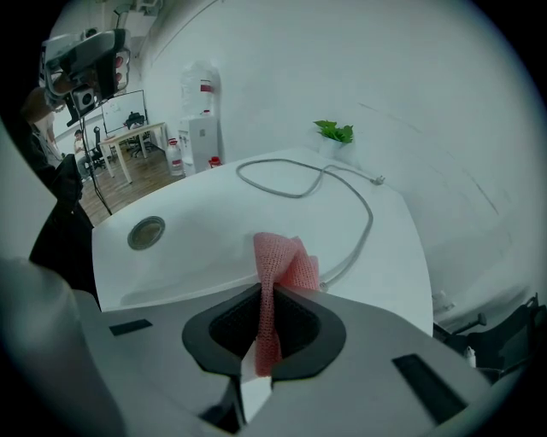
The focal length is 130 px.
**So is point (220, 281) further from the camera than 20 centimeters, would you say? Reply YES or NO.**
NO.

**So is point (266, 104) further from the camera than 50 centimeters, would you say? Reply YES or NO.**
YES.

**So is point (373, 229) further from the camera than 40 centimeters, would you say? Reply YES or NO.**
NO.

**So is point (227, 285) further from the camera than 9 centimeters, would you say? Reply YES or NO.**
YES.

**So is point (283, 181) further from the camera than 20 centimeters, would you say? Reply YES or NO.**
YES.

